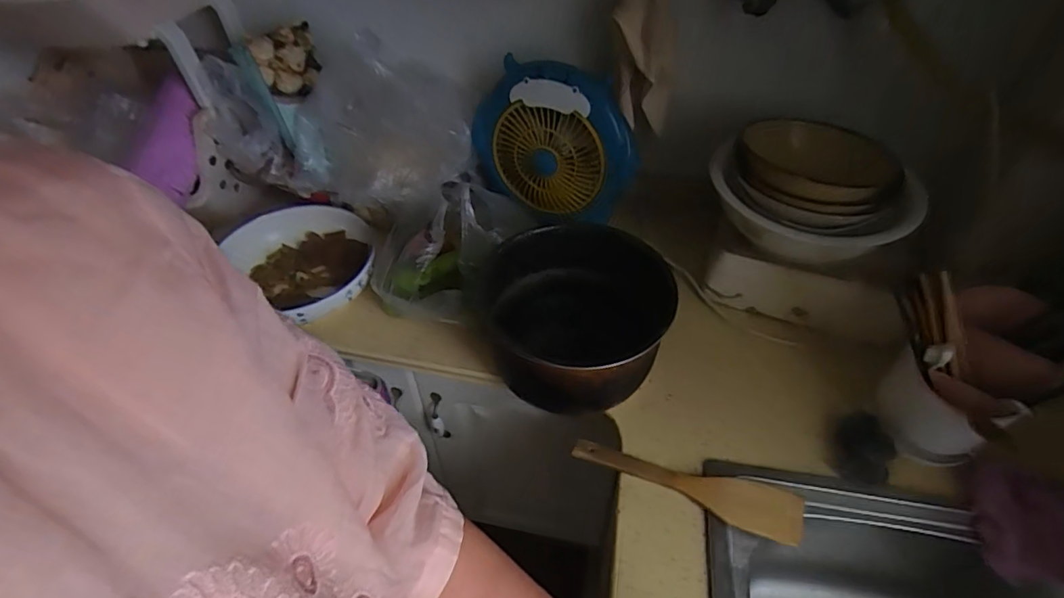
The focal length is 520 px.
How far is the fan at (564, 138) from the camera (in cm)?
81.3
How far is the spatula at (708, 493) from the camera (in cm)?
57.0
